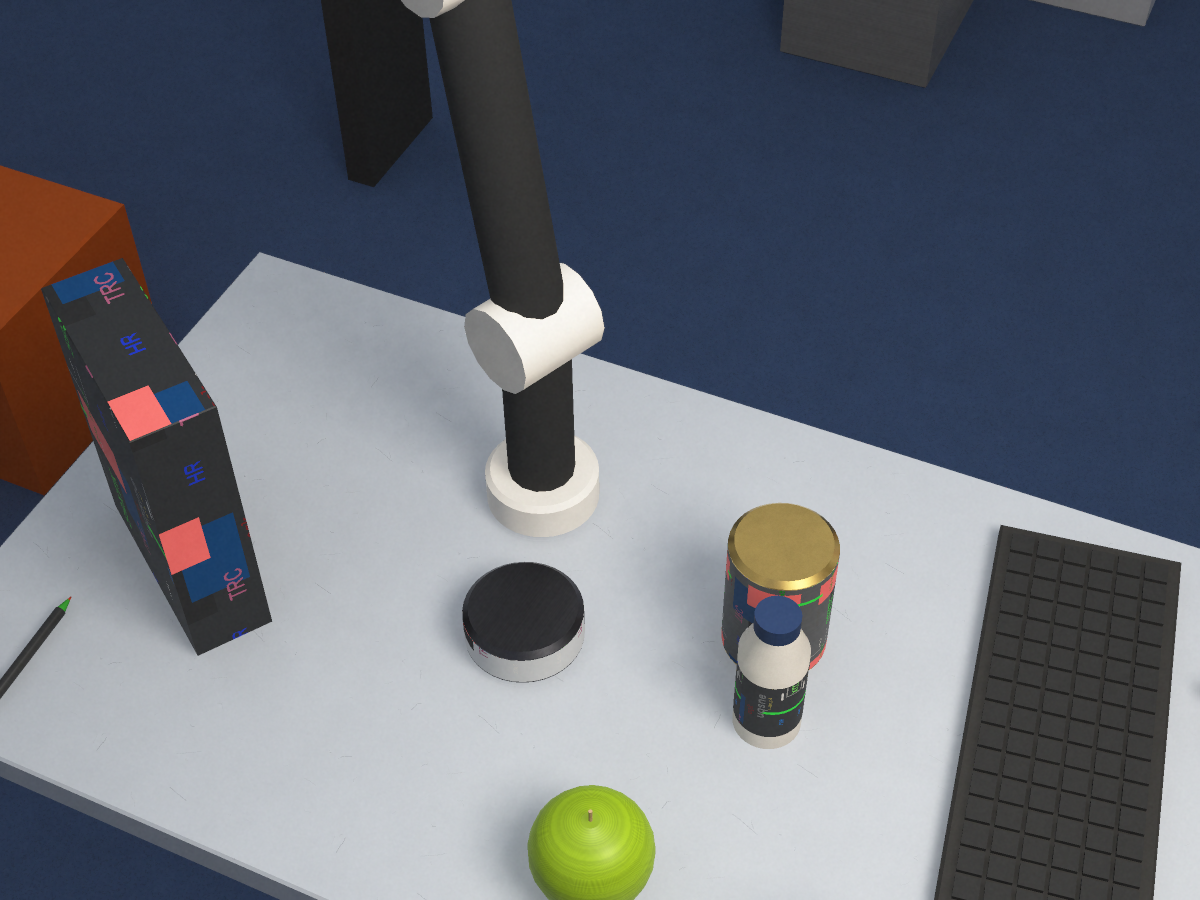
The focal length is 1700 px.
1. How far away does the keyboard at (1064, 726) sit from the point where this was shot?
1.135 m
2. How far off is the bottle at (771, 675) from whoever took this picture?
1.083 m
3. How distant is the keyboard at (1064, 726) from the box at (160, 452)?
0.614 m
